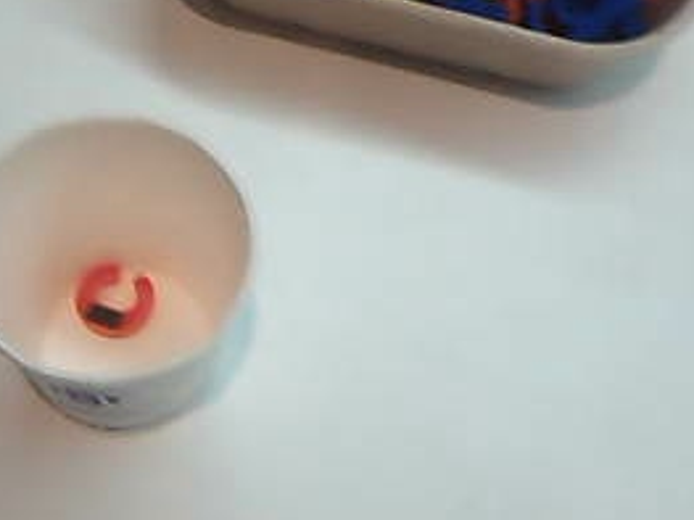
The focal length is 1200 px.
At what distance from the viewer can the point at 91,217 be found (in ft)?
1.119

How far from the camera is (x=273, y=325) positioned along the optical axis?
377 millimetres

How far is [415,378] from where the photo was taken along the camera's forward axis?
37.4 cm

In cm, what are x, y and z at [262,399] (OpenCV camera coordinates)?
(-2.6, 4.2, 36.7)

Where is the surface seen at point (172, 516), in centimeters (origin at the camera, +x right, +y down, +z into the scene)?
(-5.0, 7.4, 35.0)

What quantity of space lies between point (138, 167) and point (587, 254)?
0.157 metres

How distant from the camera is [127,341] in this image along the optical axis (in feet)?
1.195

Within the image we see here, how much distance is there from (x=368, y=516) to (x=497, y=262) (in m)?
0.093

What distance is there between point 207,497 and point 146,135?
4.39 inches

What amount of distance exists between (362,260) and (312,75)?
7.2 cm

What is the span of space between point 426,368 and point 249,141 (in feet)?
0.319

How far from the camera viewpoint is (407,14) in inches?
14.77

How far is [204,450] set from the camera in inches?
14.12

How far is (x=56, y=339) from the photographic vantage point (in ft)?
1.188

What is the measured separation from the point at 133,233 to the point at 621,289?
15.8 centimetres

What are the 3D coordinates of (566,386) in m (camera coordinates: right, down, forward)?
(0.068, 0.039, 0.379)

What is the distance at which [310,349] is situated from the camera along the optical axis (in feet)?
1.230

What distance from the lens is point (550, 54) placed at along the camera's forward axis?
0.379 m
